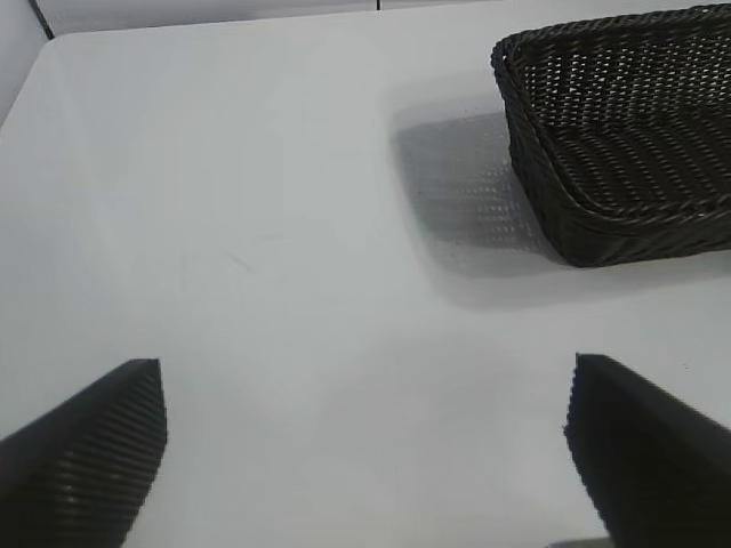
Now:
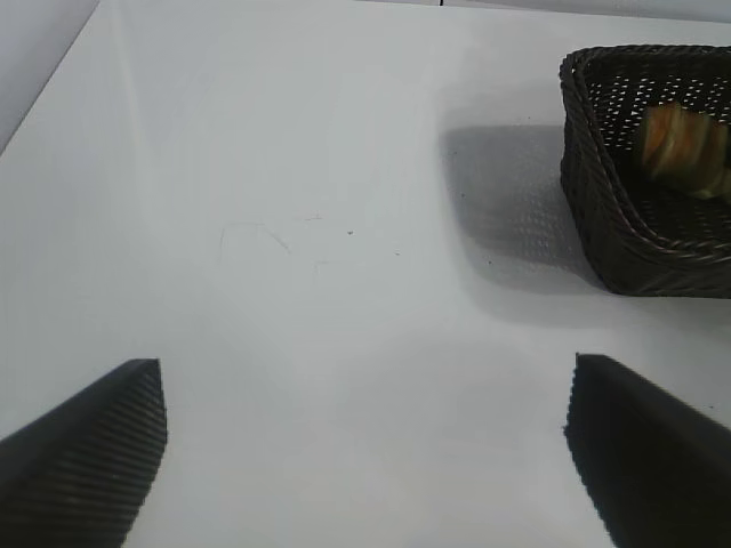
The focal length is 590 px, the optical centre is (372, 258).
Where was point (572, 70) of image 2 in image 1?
[503, 57]
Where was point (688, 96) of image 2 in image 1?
[621, 65]
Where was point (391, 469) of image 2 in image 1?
[380, 471]
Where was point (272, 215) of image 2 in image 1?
[235, 240]
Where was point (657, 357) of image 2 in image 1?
[624, 323]
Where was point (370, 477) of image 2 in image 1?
[360, 482]
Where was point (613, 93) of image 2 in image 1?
[549, 72]
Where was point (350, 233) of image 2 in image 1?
[313, 246]
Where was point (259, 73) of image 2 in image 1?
[206, 103]
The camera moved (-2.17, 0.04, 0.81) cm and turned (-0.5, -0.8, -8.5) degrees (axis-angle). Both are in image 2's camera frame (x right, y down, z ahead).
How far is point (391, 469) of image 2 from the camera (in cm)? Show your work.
Same point in image 1: (380, 471)
Lens distortion: small
With the camera's turn undone = (380, 471) rotated by (0.5, 0.8, 8.5) degrees = (357, 465)
Disparity in x = 357 - 391 = -34 px
Pixels from centre = 357 - 372 = -15 px
Depth = (focal length * move right - pixels from centre * move ahead) / disparity = (590 * (-2.17) - (-15) * 0.81) / (-34) = (-1280.3 - (-12.15)) / (-34) = -1268.15 / (-34) = 37.3 cm
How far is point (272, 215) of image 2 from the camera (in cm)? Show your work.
Same point in image 1: (235, 240)
Lens distortion: small
With the camera's turn undone = (235, 240) rotated by (0.5, 0.8, 8.5) degrees = (248, 216)
Disparity in x = 248 - 272 = -24 px
Pixels from centre = 248 - 372 = -124 px
Depth = (focal length * move right - pixels from centre * move ahead) / disparity = (590 * (-2.17) - (-124) * 0.81) / (-24) = (-1280.3 - (-100.44)) / (-24) = -1179.86 / (-24) = 49.2 cm
